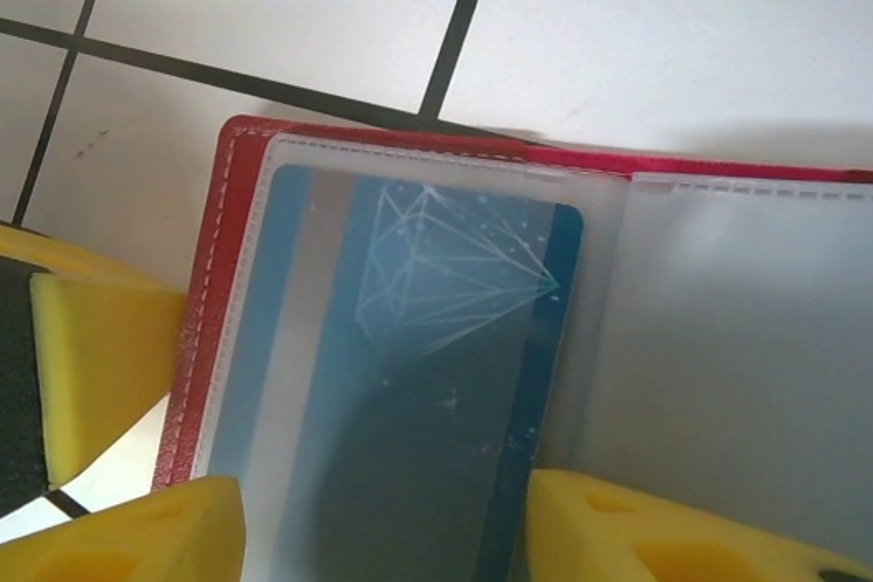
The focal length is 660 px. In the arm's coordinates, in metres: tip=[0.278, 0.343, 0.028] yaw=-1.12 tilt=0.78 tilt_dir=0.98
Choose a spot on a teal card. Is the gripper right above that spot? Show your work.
Teal card: at (404, 343)
Spot straight below the gripper: (405, 500)
Gap right in the image ≈ 0.001 m
Gap up in the image ≈ 0.024 m
Image right, in the arm's axes = (cos(yaw), sin(yaw)) = (cos(-1.12), sin(-1.12)) = (0.436, -0.900)
Image up, in the arm's axes = (-sin(yaw), cos(yaw)) = (0.900, 0.436)
Move = gap right × image right + gap up × image up = 0.001 × (0.436, -0.900) + 0.024 × (0.900, 0.436) = (0.022, 0.010) m
New position = tip + move = (0.278, 0.343) + (0.022, 0.010) = (0.300, 0.353) m
Length of the move = √(0.022² + 0.010²) = 0.024 m
Lined up (within 0.02 m)? 0.024 ≥ 0.02, so no
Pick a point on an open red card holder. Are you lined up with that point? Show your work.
Open red card holder: at (209, 293)
Spot straight below the gripper: (405, 500)
Gap right in the image ≈ -0.038 m
Gap up in the image ≈ 0.035 m
Image right, in the arm's axes = (cos(yaw), sin(yaw)) = (cos(-1.12), sin(-1.12)) = (0.436, -0.900)
Image up, in the arm's axes = (-sin(yaw), cos(yaw)) = (0.900, 0.436)
Move = gap right × image right + gap up × image up = -0.038 × (0.436, -0.900) + 0.035 × (0.900, 0.436) = (0.015, 0.049) m
New position = tip + move = (0.278, 0.343) + (0.015, 0.049) = (0.293, 0.392) m
Length of the move = √(0.015² + 0.049²) = 0.051 m
Lined up (within 0.02 m)? 0.051 ≥ 0.02, so no
